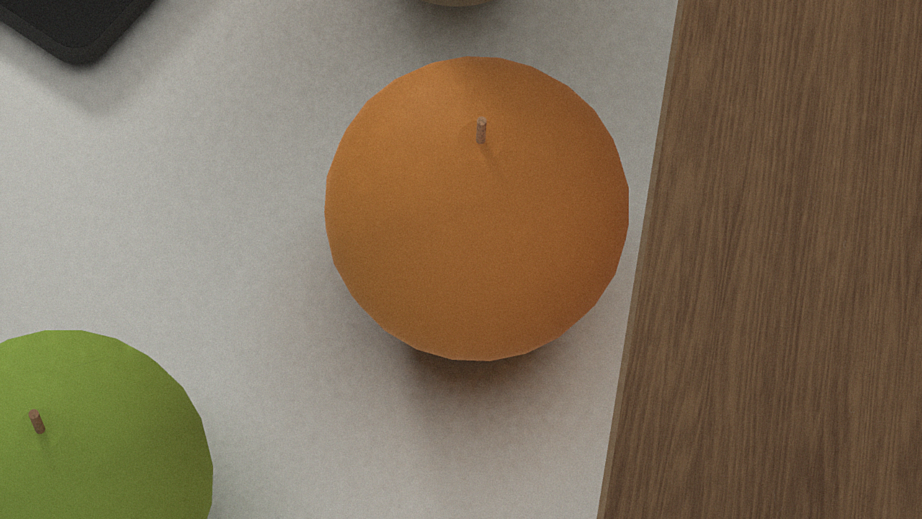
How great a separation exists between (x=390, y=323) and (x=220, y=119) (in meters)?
0.107

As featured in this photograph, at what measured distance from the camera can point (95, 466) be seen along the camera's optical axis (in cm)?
52.5

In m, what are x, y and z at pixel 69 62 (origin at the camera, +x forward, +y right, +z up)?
(0.654, -0.120, 0.060)

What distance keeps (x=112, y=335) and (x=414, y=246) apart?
0.360 feet

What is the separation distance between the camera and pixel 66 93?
652mm

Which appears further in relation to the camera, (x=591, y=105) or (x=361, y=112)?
(x=591, y=105)

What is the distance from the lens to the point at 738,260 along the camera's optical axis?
1502mm

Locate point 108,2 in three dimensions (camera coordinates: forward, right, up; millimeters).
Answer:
(656, -108, 79)

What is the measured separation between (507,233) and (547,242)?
1.1 centimetres

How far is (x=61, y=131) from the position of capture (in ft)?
2.119

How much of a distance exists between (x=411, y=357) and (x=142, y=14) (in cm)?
14.3

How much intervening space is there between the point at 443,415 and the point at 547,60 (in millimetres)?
122

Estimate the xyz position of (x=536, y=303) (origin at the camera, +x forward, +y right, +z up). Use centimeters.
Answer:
(56.4, 2.0, -1.2)

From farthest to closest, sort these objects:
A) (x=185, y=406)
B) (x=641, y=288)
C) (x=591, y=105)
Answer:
(x=641, y=288)
(x=591, y=105)
(x=185, y=406)

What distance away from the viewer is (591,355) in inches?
24.29

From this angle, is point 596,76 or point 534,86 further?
point 596,76

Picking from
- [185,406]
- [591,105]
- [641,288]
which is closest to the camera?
[185,406]

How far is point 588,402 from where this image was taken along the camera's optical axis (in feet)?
2.003

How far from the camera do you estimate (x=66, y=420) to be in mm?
528

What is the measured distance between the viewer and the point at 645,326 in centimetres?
147.8

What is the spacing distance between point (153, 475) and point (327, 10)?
191 mm

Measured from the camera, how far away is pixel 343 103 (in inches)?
25.67

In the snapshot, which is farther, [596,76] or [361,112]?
[596,76]
